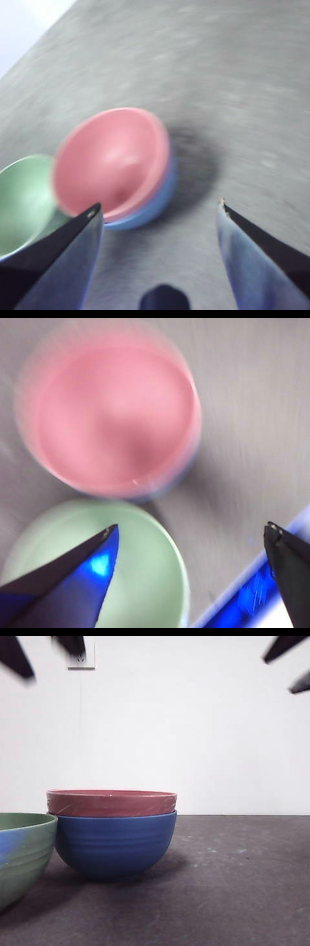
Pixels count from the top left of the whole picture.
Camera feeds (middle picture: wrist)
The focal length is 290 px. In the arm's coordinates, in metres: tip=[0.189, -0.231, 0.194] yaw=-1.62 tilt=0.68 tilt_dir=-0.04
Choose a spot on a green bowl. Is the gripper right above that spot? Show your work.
Green bowl: at (135, 575)
Where the gripper would land: (194, 554)
Error right in the picture ≈ -0.061 m
Error up in the picture ≈ -0.022 m
Picture right, in the arm's axes = (cos(yaw), sin(yaw)) = (cos(-1.62), sin(-1.62)) = (-0.049, -0.999)
Picture up, in the arm's axes = (-sin(yaw), cos(yaw)) = (0.999, -0.049)
Move = error right × picture right + error up × picture up = -0.061 × (-0.049, -0.999) + (-0.022) × (0.999, -0.049) = (-0.019, 0.062) m
Target = tip + move = (0.189, -0.231) + (-0.019, 0.062) = (0.170, -0.169) m
Length of the move = √((-0.019)² + 0.062²) = 0.065 m
Lined up (within 0.02 m)? 0.065 ≥ 0.02, so no
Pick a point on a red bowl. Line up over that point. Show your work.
Red bowl: at (112, 415)
Where the gripper would land: (194, 554)
Error right in the picture ≈ -0.089 m
Error up in the picture ≈ 0.147 m
Picture right, in the arm's axes = (cos(yaw), sin(yaw)) = (cos(-1.62), sin(-1.62)) = (-0.049, -0.999)
Picture up, in the arm's axes = (-sin(yaw), cos(yaw)) = (0.999, -0.049)
Move = error right × picture right + error up × picture up = -0.089 × (-0.049, -0.999) + 0.147 × (0.999, -0.049) = (0.151, 0.082) m
Target = tip + move = (0.189, -0.231) + (0.151, 0.082) = (0.340, -0.149) m
Length of the move = √(0.151² + 0.082²) = 0.172 m
Lined up before moving (within 0.02 m)? 0.172 ≥ 0.02, so no
